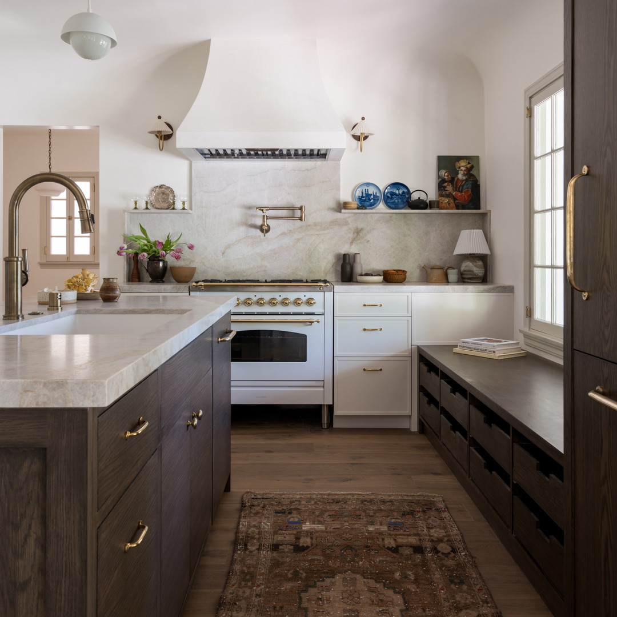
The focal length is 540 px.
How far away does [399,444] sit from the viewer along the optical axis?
3340 millimetres

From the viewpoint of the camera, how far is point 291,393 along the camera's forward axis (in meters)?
3.61

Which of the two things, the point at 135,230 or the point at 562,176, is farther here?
the point at 135,230

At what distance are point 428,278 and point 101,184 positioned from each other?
261 cm

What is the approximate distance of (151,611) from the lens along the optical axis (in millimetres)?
1146

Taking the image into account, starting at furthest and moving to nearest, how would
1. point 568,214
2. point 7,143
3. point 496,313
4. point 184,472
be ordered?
point 7,143
point 496,313
point 184,472
point 568,214

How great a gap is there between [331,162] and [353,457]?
2.25 m

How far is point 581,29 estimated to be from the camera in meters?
1.22

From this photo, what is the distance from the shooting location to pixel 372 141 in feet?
13.6

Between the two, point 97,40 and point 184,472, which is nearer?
point 184,472

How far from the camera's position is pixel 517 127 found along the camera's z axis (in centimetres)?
348

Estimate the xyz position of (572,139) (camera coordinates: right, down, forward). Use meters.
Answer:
(0.63, -0.40, 1.28)

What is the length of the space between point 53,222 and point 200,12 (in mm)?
4225

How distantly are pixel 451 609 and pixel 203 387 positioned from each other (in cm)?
105

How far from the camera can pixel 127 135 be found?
4145mm

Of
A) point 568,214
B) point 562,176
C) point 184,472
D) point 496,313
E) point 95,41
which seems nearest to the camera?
point 568,214

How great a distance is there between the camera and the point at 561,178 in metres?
2.90

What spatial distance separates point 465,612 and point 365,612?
0.31m

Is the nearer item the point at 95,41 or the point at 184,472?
the point at 184,472

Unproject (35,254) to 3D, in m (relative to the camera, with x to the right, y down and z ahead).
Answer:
(-3.40, -0.67, 6.69)

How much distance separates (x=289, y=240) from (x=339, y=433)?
1.53m

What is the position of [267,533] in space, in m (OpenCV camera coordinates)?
(-0.17, 0.90, 2.16)

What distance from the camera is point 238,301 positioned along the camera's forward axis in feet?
11.8
